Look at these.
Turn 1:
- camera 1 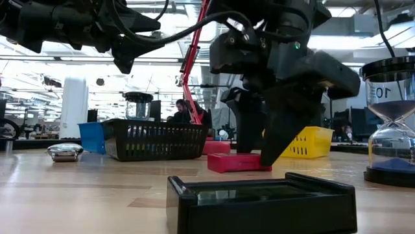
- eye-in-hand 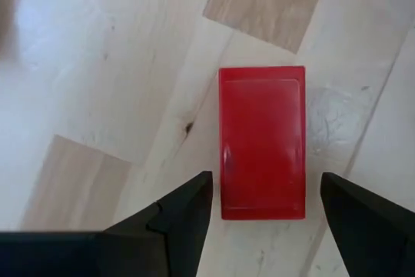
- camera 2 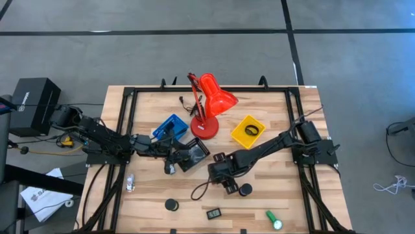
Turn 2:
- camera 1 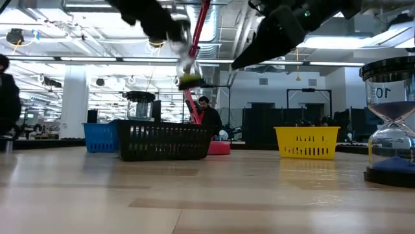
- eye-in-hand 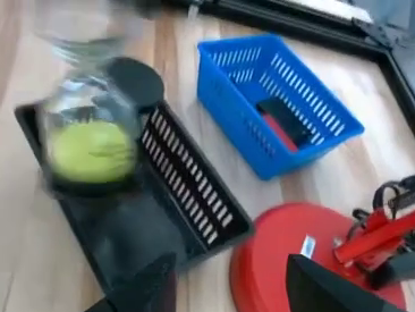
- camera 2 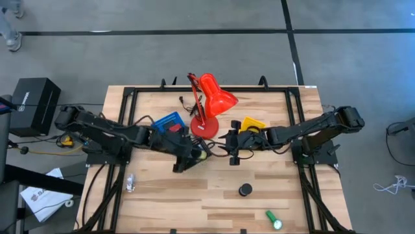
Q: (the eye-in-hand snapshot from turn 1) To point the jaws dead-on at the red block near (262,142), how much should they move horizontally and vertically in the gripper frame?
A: 0.003 m to the left; 0.020 m up
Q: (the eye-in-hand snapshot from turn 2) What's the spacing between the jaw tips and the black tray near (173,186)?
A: 0.207 m
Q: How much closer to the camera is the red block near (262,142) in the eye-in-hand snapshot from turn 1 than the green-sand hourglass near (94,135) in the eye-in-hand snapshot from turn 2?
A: 0.131 m
